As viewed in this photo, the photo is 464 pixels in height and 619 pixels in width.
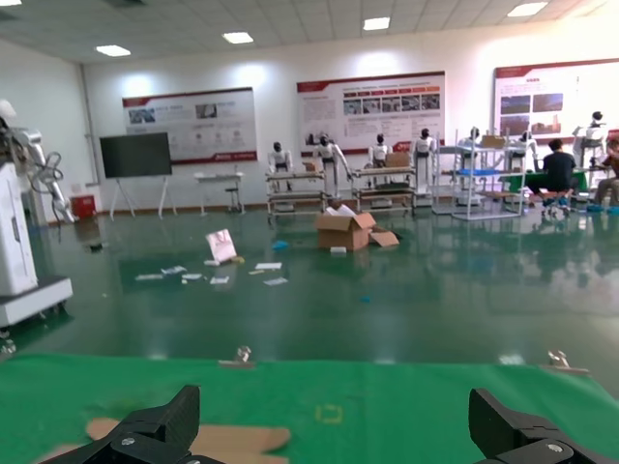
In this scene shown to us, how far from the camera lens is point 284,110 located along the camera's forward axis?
23.228 ft

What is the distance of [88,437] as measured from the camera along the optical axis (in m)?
0.55
